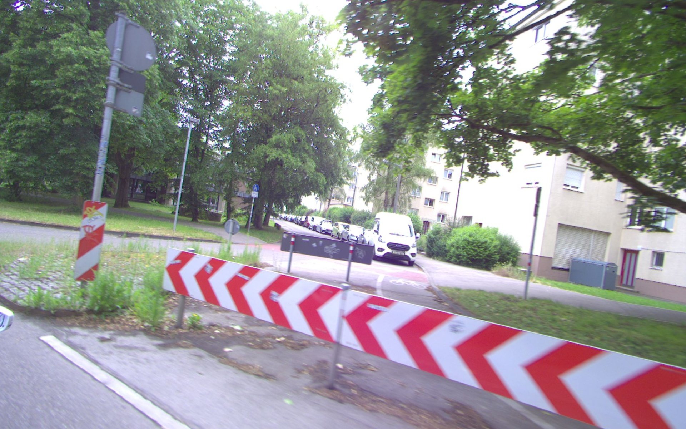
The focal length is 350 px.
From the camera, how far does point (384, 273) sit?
12.3 meters

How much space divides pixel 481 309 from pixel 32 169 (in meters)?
23.0

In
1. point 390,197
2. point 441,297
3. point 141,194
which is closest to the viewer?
point 441,297

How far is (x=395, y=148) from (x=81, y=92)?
1403 centimetres

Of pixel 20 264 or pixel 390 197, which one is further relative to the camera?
pixel 390 197

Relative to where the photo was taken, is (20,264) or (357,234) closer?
(20,264)

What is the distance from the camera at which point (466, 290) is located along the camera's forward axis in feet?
33.2

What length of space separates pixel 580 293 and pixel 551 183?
9.40 m

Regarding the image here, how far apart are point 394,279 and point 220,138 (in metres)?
14.6

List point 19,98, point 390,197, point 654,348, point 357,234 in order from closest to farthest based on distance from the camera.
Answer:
1. point 654,348
2. point 19,98
3. point 357,234
4. point 390,197

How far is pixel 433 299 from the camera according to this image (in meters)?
8.68

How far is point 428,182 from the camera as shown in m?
46.5

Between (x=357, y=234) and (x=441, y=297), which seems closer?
(x=441, y=297)

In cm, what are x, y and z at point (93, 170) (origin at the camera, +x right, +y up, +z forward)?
(-1157, 238, 1624)

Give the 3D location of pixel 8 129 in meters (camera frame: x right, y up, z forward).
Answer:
(-14.27, 3.87, 14.97)

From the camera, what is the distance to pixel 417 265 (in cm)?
1708

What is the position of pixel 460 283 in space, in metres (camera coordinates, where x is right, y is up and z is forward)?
(3.90, -1.93, 11.91)

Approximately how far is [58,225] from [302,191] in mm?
11530

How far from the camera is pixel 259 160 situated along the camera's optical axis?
20.2 meters

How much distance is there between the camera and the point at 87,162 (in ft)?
52.8

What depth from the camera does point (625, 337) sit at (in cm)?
604

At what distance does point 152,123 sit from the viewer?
1886 centimetres

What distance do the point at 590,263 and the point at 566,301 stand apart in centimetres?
1161
